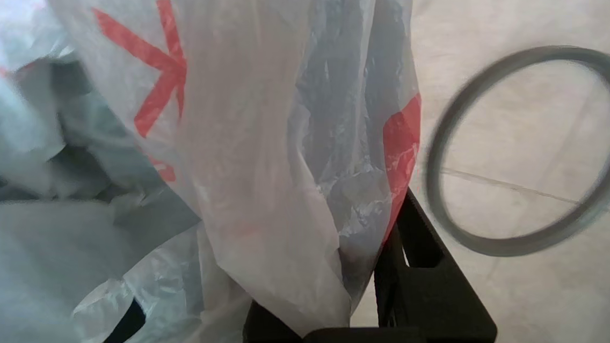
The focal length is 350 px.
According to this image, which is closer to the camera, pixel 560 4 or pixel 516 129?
pixel 560 4

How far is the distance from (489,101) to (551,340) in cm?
41.8

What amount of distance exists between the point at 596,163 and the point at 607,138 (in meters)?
0.031

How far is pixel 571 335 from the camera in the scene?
517 mm

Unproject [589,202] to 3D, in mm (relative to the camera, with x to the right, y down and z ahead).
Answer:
(365, 39, 427)

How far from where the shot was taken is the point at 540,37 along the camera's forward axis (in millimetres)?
329

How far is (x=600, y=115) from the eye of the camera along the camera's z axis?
0.380 m

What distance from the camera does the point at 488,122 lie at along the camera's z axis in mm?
367

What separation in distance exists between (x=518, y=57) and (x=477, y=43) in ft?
0.158

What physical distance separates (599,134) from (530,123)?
0.097 meters

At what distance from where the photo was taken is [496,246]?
0.436m

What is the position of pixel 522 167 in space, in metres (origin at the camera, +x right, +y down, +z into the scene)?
(0.256, -0.004, 0.396)

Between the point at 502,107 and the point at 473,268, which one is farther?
the point at 473,268

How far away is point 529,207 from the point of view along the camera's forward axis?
16.57 inches

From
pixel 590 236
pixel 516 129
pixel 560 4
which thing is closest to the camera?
pixel 560 4

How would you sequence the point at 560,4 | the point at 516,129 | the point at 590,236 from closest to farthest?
1. the point at 560,4
2. the point at 516,129
3. the point at 590,236

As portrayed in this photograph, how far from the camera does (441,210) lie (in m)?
0.402

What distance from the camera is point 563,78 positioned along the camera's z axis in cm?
35.5

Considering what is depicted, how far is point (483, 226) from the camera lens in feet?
1.392

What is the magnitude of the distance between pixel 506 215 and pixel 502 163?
0.075 m

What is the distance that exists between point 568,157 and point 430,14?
0.826 ft

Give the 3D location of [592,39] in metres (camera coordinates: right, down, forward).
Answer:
(0.289, -0.133, 0.336)

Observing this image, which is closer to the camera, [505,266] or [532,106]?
[532,106]
